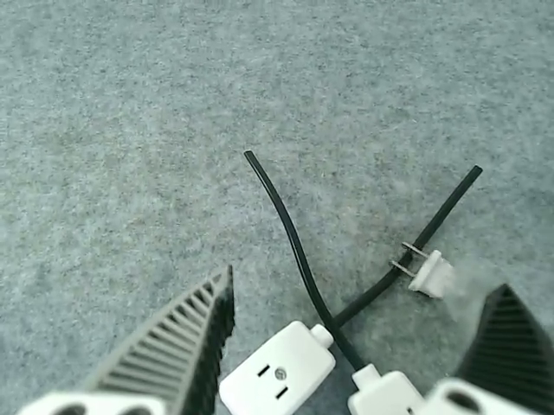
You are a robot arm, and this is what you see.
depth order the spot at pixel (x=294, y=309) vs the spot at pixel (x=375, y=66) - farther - The spot at pixel (x=375, y=66).
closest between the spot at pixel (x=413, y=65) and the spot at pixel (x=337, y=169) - The spot at pixel (x=337, y=169).
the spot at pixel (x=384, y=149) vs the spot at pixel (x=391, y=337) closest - The spot at pixel (x=391, y=337).
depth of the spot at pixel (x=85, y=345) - 0.20 m.
